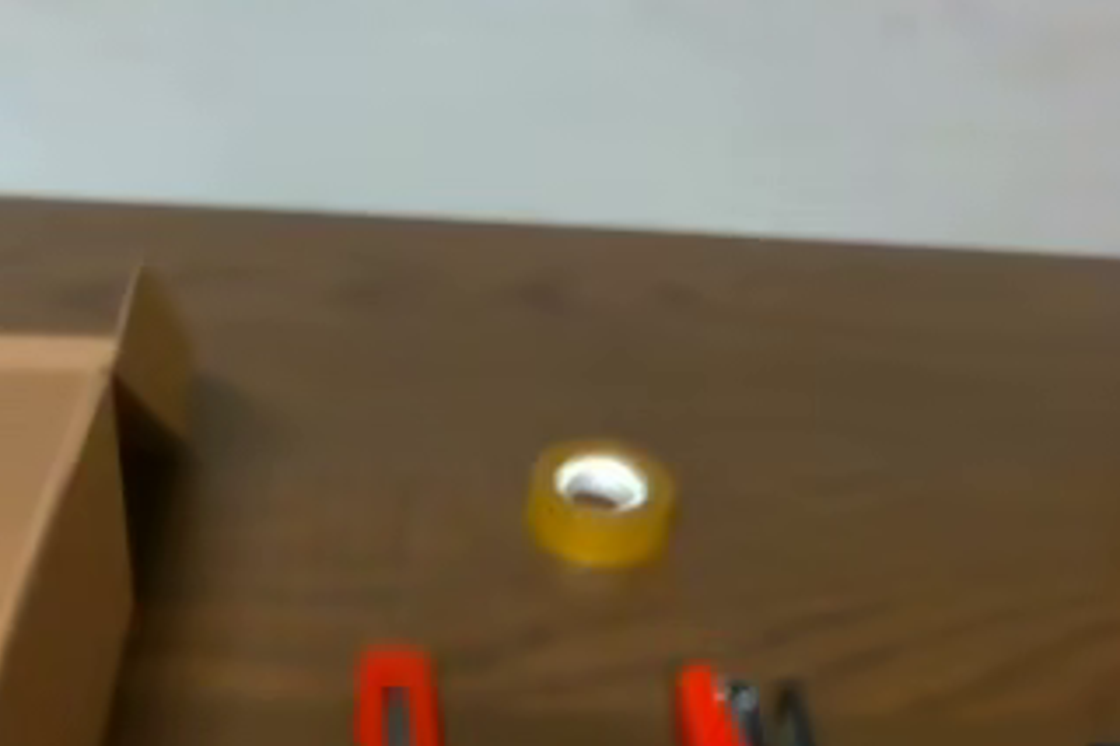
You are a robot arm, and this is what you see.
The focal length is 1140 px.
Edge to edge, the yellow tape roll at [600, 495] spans 0.055 metres.
